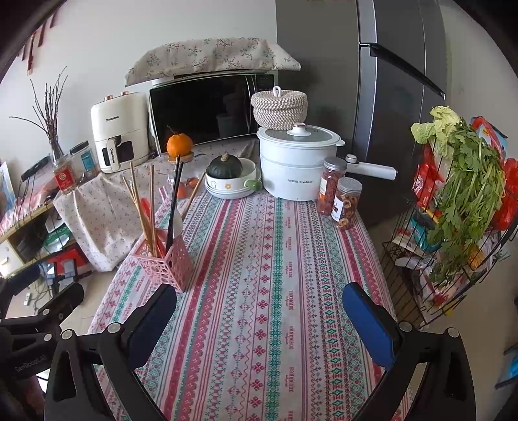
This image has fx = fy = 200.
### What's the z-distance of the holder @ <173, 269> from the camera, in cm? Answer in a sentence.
Its depth is about 31.1 centimetres.

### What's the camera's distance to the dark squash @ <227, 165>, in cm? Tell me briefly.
Somewhere near 52.9 centimetres.

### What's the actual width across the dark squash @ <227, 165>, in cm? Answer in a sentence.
That'd be about 9.7 centimetres.

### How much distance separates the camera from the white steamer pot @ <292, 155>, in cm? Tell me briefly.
44.8 centimetres, roughly.

